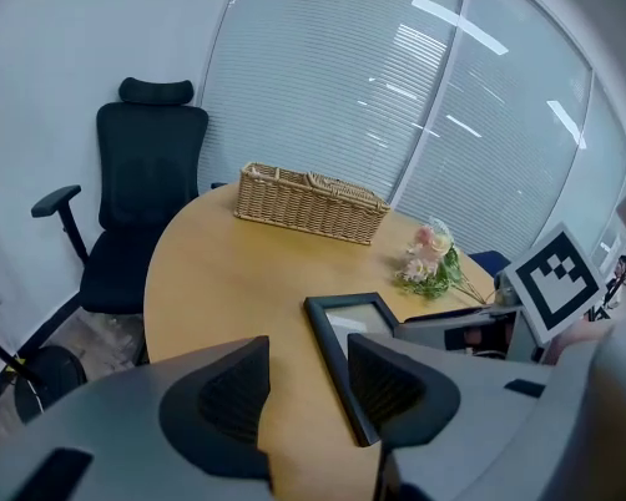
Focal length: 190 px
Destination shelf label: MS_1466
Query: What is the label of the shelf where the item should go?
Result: MS_1466
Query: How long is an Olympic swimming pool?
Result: 50 metres
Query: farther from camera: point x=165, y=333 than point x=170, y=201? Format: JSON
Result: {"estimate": false}
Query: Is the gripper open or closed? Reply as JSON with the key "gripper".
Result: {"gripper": "open"}
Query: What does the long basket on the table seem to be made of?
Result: It seems to be made of woven wicker.
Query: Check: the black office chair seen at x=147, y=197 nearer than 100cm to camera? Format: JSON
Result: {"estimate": true}
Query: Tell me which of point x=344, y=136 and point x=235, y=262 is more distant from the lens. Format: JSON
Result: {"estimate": "point x=344, y=136"}
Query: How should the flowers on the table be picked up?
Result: Gently, by the stems
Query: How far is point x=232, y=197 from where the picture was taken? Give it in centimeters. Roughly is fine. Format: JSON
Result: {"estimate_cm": 40}
